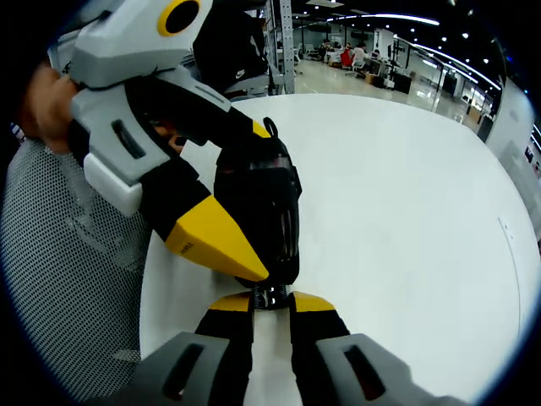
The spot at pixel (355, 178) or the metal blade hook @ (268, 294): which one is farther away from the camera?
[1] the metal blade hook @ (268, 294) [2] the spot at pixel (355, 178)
[2] the spot at pixel (355, 178)
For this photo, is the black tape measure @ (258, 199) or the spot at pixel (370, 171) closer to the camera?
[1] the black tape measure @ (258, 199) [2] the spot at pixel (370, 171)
[1] the black tape measure @ (258, 199)
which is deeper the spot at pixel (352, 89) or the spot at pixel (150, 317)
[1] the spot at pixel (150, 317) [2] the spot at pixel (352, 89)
[2] the spot at pixel (352, 89)
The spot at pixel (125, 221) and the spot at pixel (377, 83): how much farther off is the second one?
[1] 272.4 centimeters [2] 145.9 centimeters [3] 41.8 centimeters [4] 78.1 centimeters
[1] 272.4 centimeters
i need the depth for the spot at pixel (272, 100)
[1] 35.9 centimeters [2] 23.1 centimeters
[1] 35.9 centimeters
